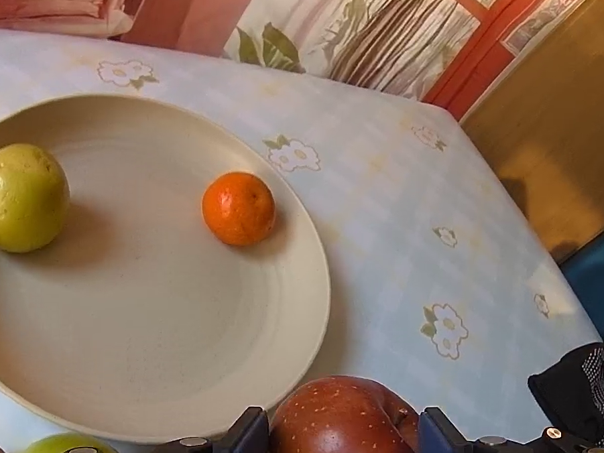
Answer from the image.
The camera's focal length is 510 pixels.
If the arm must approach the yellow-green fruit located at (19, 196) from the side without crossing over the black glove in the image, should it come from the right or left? left
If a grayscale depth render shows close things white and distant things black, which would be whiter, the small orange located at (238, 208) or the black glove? the small orange
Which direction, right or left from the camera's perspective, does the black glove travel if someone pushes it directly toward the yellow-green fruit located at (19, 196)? left
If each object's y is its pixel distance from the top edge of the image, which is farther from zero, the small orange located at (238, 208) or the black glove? the black glove
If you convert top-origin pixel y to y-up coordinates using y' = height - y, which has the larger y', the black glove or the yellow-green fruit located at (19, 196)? the yellow-green fruit
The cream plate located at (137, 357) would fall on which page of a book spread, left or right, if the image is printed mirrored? right
